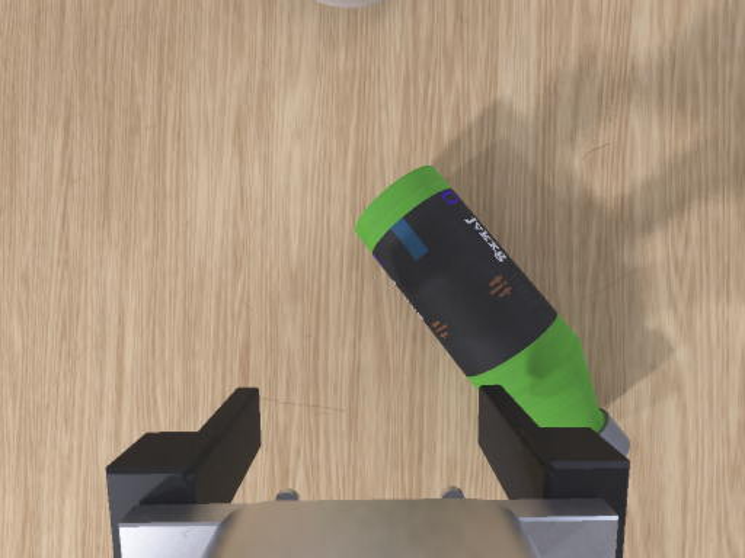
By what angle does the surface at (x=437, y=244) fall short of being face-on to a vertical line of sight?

5 deg

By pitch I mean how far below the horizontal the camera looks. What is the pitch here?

77 deg

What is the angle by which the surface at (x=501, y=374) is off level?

25 deg

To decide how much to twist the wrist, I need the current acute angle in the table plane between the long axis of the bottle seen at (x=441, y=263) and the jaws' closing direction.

53 deg

